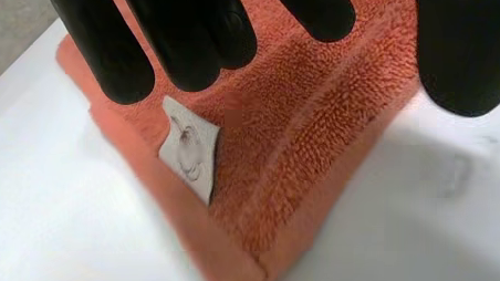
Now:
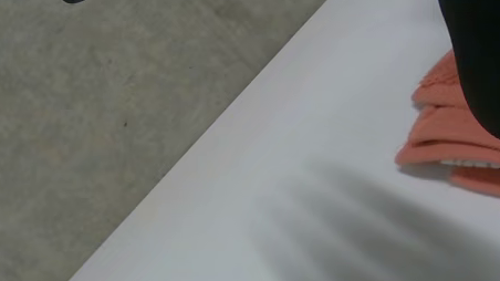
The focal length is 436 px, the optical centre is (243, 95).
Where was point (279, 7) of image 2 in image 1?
out of view
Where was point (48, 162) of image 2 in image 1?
out of view
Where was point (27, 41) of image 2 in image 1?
out of view
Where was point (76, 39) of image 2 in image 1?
out of view
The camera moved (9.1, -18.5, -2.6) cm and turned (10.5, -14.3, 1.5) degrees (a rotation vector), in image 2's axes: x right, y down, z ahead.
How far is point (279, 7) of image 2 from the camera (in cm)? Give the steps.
Same point in image 1: out of view, so can't triangulate
Estimated depth ≈ 71.4 cm
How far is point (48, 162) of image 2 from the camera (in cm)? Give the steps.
Same point in image 1: out of view, so can't triangulate
Estimated depth ≈ 62.9 cm
